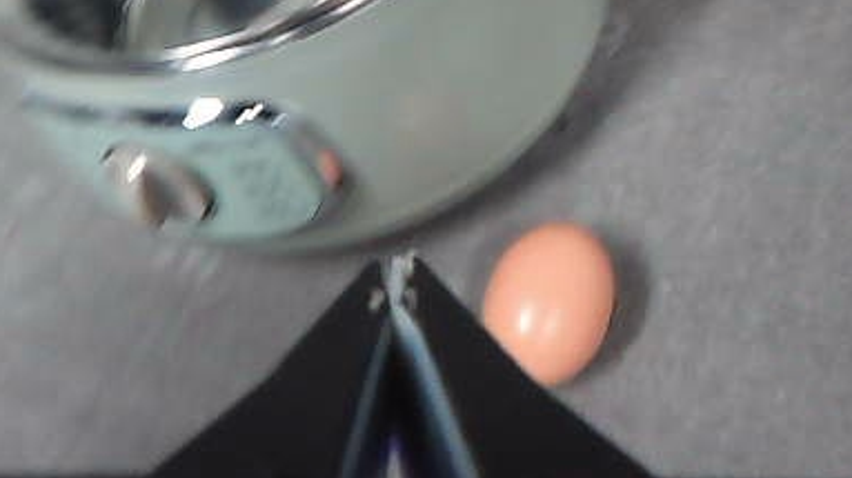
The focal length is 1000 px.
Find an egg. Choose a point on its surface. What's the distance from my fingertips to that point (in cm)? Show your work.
Where the fingertips would meet: pixel (394, 286), depth ≈ 13.4 cm
Egg: pixel (550, 299), depth ≈ 33.3 cm
Ahead = object depth − fingertip depth = 33.3 − 13.4 = 19.9 cm
Right of the fingertips ≈ 5.1 cm
Down from the fingertips ≈ 4.3 cm
Straight-line distance = √(ahead² + right² + down²) = √(19.9² + 5.1² + 4.3²) = 21.0 cm
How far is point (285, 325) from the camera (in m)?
0.400
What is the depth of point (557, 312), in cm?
33.1
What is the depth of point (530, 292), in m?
0.336
